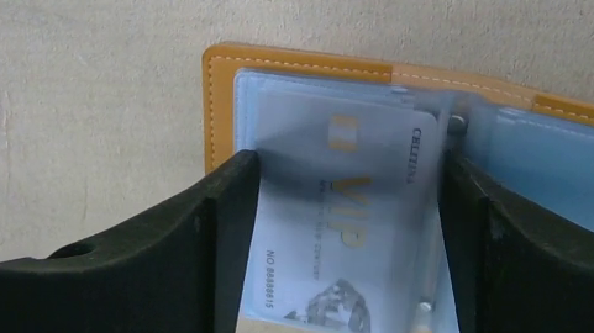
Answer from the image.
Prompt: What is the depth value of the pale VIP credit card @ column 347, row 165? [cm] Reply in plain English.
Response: The pale VIP credit card @ column 347, row 165 sits about 14.9 cm away.

